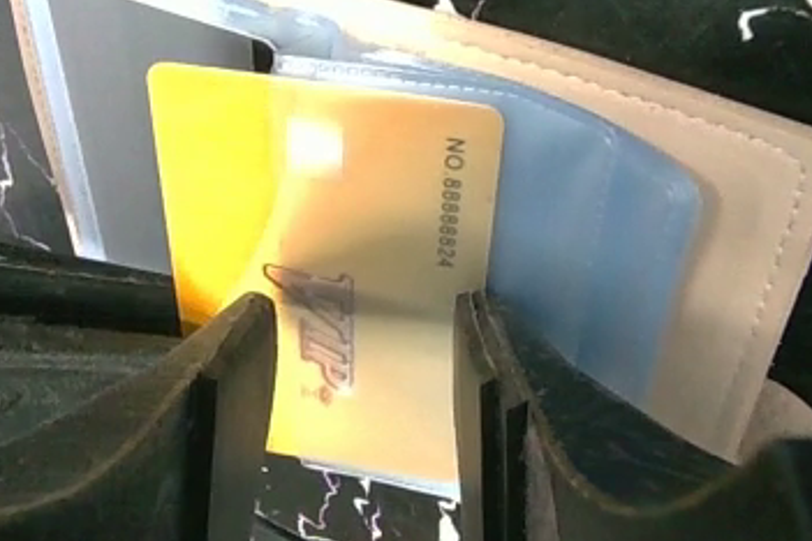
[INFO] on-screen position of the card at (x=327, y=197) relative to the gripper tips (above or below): above
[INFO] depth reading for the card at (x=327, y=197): 15 cm
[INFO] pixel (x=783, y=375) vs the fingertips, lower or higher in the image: lower
